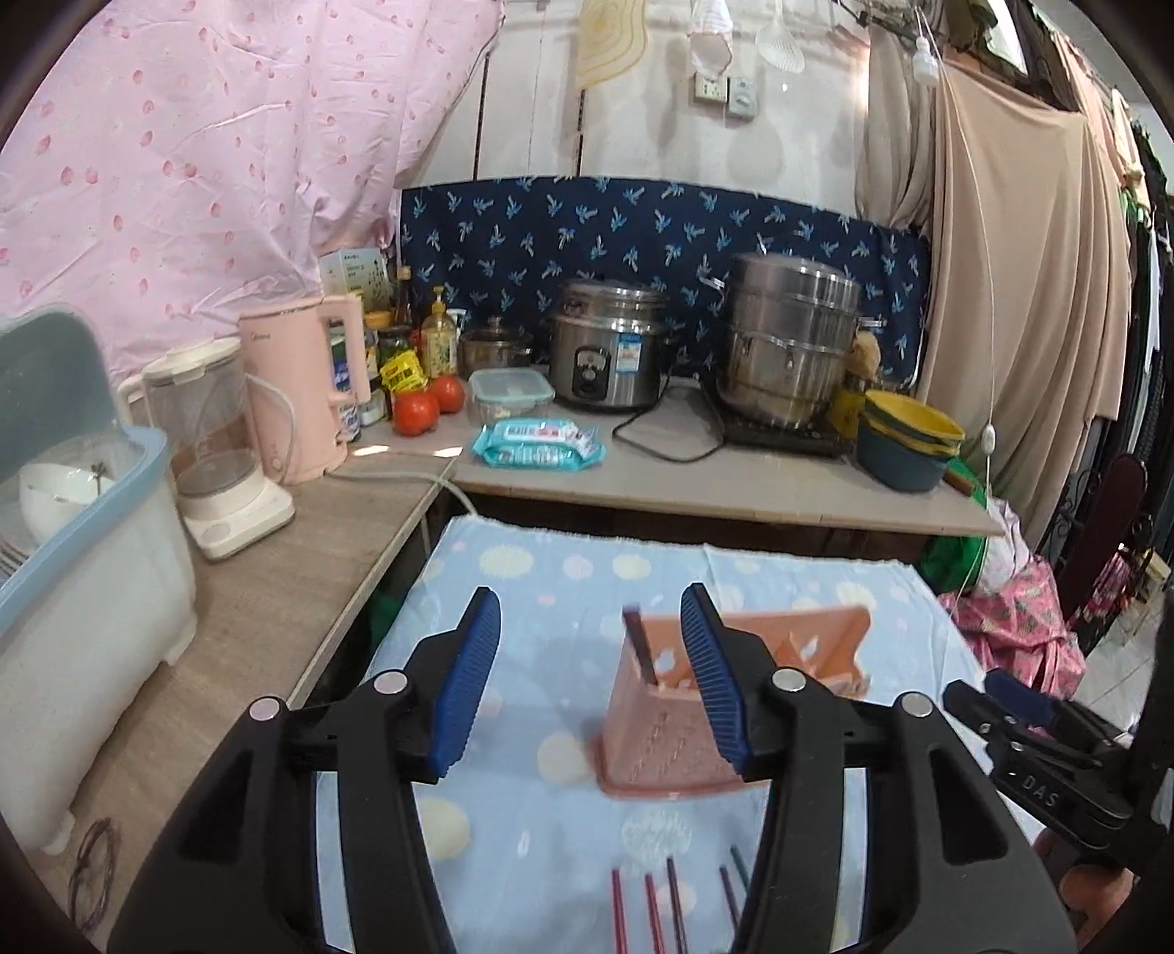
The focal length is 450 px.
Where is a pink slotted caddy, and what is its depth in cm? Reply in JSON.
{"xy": [661, 742], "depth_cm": 24.1}
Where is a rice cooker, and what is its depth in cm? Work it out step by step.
Position in the image: (610, 346)
Opposite edges: (601, 410), (613, 282)
Span in pixels = √((613 − 601)² + (410 − 282)²) = 129 px
Physical span ≈ 25.7 cm
Depth = focal length × physical span / span in pixels = 450 × 25.7 / 129 = 89.7 cm
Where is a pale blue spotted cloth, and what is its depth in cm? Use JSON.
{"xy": [514, 845], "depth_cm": 23.4}
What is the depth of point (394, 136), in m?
0.752
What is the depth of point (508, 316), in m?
1.162
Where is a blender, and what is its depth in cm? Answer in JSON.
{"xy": [221, 470], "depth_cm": 40.0}
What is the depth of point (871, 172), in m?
0.878
